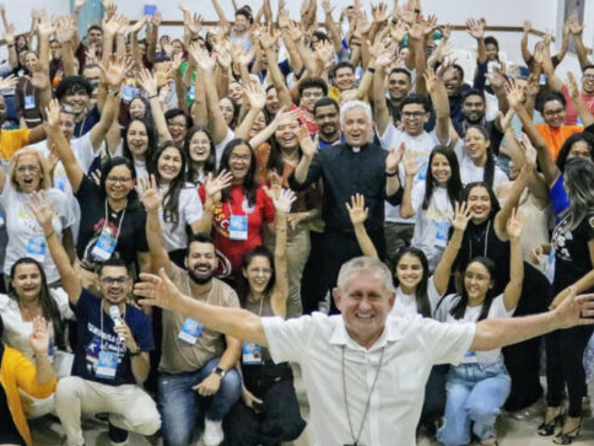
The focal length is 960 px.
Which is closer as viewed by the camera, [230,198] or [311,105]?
[230,198]

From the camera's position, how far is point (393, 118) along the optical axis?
6516 millimetres

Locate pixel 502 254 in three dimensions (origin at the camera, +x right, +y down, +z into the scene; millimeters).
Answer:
(1042, 162, 4915)

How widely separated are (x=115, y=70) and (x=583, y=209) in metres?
2.81

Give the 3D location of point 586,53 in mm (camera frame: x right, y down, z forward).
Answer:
(2878, -1688, 9716)

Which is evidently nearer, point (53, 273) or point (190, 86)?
point (53, 273)

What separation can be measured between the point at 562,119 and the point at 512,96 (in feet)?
2.33

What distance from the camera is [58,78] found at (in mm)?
8627

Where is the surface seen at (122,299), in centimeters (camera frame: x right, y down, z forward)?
(-82, 36, 446)

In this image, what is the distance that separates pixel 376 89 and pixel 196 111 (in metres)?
1.13

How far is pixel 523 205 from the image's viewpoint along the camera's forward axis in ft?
17.4

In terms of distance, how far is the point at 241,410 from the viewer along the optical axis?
472 cm

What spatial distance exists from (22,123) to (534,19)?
1034cm

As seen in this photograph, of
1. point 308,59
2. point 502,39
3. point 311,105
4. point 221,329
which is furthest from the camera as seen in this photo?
point 502,39

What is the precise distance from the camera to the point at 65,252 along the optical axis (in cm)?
473

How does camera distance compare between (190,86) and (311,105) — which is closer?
(311,105)

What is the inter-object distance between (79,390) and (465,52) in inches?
409

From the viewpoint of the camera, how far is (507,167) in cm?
626

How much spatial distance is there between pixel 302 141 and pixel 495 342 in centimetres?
247

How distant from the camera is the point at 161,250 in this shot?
4.63 metres

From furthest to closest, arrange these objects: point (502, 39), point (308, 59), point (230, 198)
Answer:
point (502, 39), point (308, 59), point (230, 198)

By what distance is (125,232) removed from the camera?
16.0 feet

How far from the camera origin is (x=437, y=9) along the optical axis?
16.0 metres
